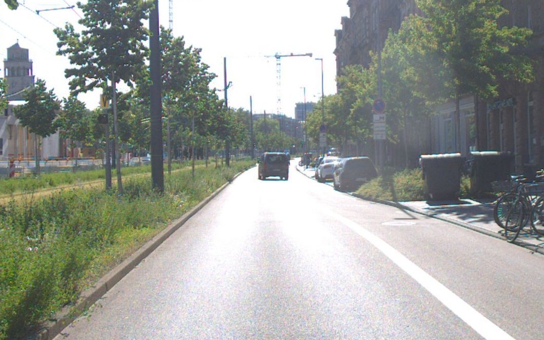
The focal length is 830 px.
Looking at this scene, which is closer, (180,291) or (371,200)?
(180,291)

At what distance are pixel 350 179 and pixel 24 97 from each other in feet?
69.7

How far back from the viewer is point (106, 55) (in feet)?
60.8

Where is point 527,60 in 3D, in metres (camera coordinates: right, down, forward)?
(8.44, -3.43, 27.37)

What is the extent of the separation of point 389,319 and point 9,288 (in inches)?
138

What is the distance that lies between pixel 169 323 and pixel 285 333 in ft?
3.72

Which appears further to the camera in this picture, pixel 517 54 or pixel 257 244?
pixel 517 54

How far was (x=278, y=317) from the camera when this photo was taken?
798cm

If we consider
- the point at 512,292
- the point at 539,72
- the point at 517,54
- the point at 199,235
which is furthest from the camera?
the point at 517,54

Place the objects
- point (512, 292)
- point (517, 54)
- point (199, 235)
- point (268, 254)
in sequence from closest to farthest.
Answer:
point (512, 292) → point (268, 254) → point (199, 235) → point (517, 54)

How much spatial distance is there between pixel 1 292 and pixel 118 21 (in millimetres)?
12473

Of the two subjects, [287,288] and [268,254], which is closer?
[287,288]

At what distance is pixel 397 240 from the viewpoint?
15.1 meters

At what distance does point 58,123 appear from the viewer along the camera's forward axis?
4844 centimetres

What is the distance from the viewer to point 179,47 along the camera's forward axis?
2852 centimetres

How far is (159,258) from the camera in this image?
12651 mm

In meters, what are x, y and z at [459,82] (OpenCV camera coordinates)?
(6.35, -2.83, 28.01)

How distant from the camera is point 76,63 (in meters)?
18.7

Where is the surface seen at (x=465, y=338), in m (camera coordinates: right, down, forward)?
(1.67, 1.39, 7.19)

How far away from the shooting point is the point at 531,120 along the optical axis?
36.0 meters

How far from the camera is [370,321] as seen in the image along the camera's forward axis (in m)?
7.91

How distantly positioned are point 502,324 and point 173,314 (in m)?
3.15

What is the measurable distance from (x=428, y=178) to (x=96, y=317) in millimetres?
19802
